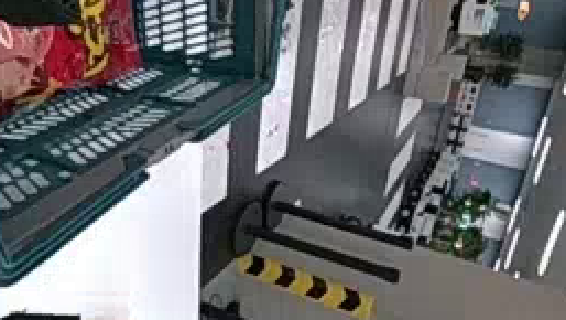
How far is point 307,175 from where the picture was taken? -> about 3582 mm
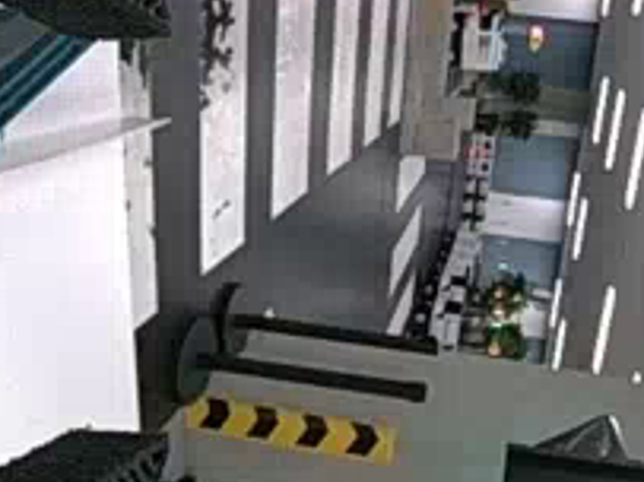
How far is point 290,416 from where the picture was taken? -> about 2600 mm
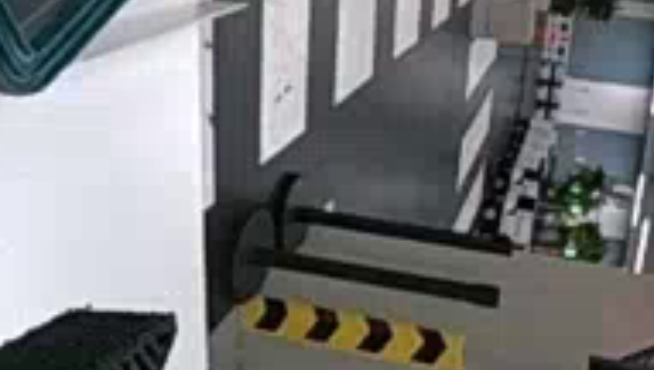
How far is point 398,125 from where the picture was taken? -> about 4525 mm
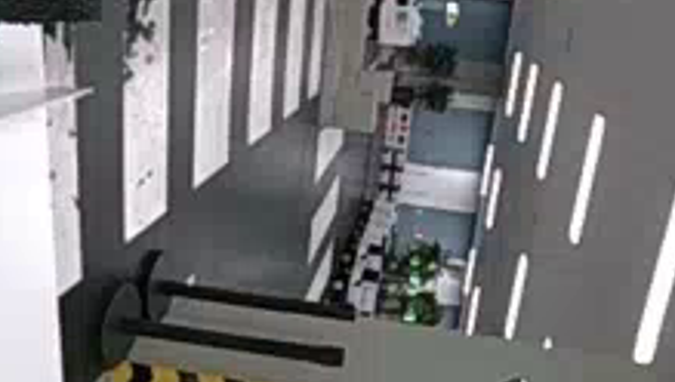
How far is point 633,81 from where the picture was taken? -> about 5397 mm
